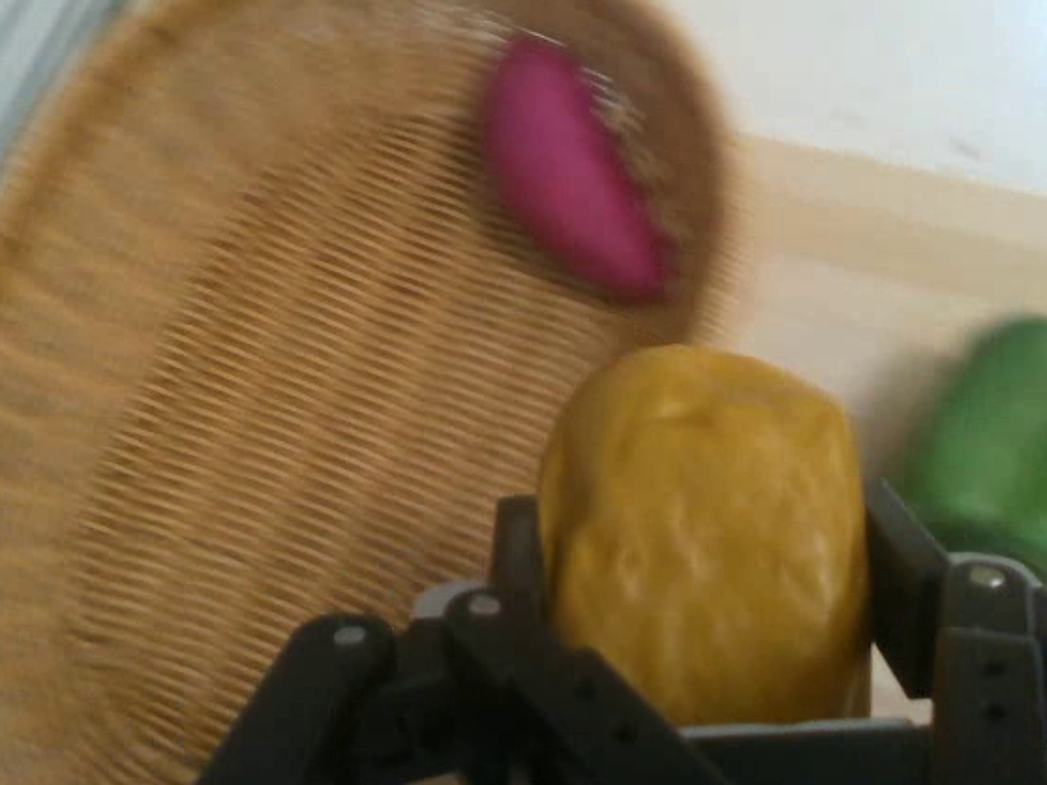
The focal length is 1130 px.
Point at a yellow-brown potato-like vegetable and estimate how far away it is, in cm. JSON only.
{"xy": [702, 502], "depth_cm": 15.6}
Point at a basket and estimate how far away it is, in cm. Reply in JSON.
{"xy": [244, 348], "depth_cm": 43.8}
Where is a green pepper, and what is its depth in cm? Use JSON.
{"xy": [995, 468], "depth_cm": 34.3}
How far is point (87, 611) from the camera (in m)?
0.410
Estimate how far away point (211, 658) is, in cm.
40.1
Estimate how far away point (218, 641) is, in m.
0.402
